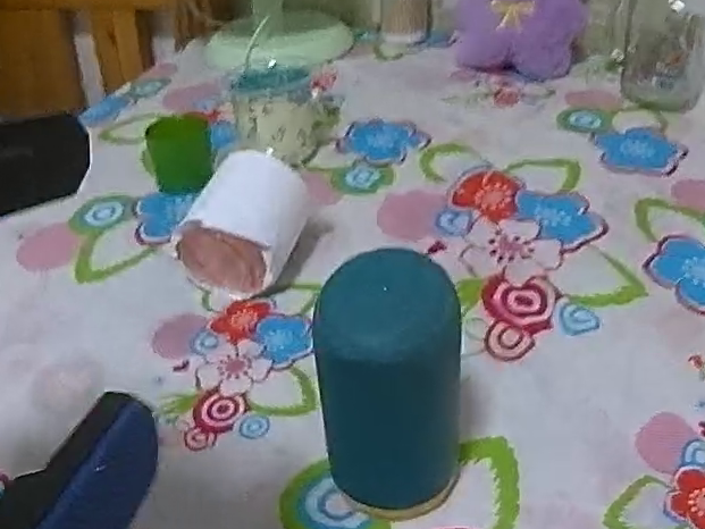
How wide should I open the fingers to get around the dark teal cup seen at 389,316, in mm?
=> 52 mm.
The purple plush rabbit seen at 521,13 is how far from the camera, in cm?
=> 68.8 cm.
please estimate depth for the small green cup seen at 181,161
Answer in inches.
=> 19.8 in.
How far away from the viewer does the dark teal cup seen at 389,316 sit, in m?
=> 0.242 m.
